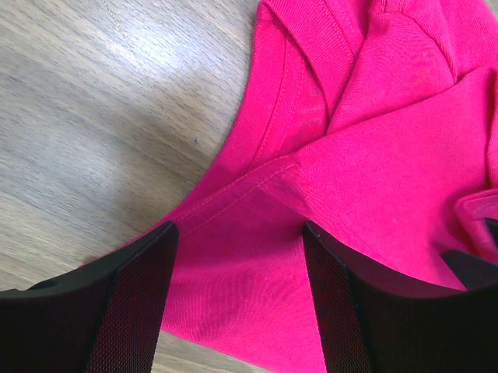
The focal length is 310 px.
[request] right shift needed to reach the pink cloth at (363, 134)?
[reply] yes
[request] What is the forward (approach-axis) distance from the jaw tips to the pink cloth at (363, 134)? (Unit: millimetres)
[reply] 36
